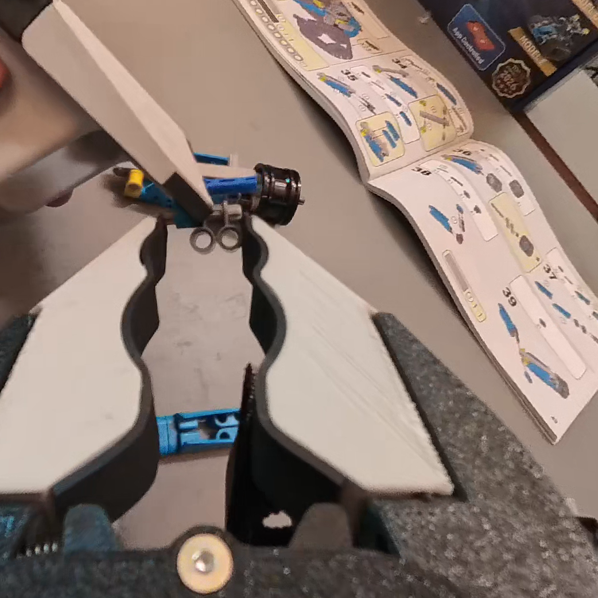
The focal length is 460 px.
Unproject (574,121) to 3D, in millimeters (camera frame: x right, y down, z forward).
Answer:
(251, -170, 486)

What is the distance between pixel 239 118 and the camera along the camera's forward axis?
0.906ft

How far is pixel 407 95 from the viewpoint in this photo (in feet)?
1.12

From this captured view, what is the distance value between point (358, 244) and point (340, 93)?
106 mm

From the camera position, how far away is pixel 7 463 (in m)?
0.06

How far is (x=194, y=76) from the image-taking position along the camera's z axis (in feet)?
0.89

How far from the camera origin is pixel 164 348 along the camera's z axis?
0.664 ft

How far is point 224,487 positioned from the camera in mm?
196

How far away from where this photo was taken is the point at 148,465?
7.3cm

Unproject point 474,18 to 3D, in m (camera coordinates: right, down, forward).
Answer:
(0.143, -0.240, 0.415)

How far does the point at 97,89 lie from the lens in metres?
0.11

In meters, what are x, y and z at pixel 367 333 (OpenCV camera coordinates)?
(0.012, 0.006, 0.093)

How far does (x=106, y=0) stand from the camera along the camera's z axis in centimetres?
25.7

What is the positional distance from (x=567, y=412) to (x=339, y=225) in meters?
0.17
